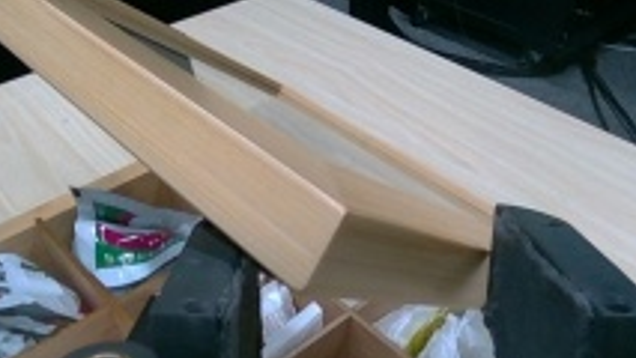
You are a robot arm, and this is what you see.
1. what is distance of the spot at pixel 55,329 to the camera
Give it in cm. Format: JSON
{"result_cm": 25.3}
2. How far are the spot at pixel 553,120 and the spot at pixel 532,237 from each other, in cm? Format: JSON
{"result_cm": 45.7}
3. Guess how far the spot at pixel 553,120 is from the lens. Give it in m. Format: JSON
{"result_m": 0.509}
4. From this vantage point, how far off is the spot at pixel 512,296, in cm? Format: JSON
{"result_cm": 8.4}
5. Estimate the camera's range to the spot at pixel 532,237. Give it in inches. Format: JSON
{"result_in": 3.3}
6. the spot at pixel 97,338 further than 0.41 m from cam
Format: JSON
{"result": false}
